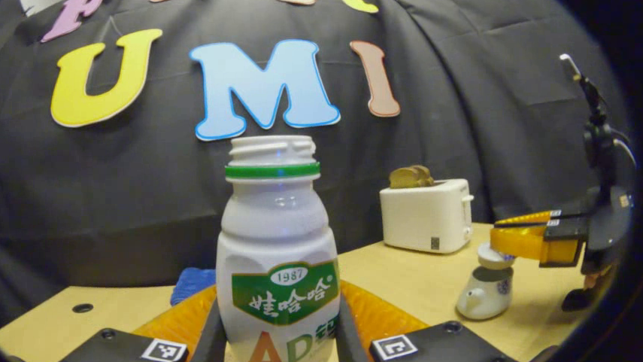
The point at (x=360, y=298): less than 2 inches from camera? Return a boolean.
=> False
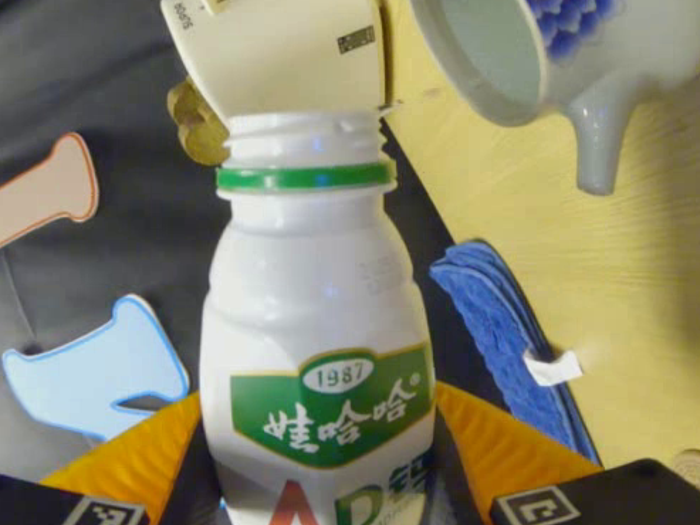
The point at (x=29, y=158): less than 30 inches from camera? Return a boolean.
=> True
